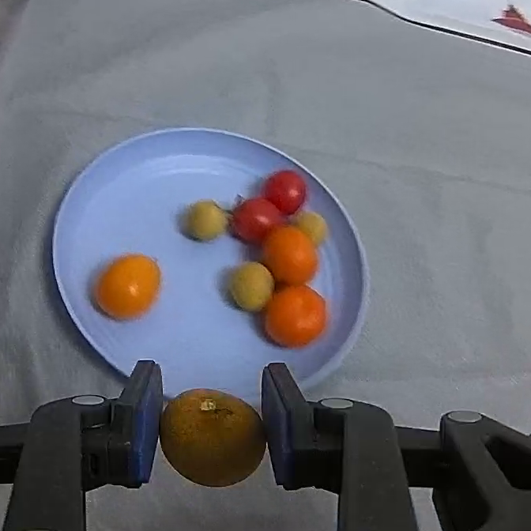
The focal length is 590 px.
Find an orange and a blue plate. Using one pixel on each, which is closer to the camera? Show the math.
Orange: at (295, 317), depth ≈ 33.0 cm
Blue plate: at (128, 202), depth ≈ 37.1 cm
Depths: 33.0 < 37.1
Closer: orange
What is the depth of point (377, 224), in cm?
41.5
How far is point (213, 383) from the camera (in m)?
0.321
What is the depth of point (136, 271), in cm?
32.2
